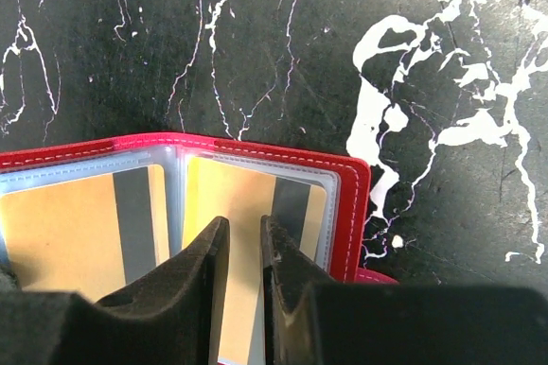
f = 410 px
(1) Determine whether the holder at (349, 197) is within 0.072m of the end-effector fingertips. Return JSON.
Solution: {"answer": true}
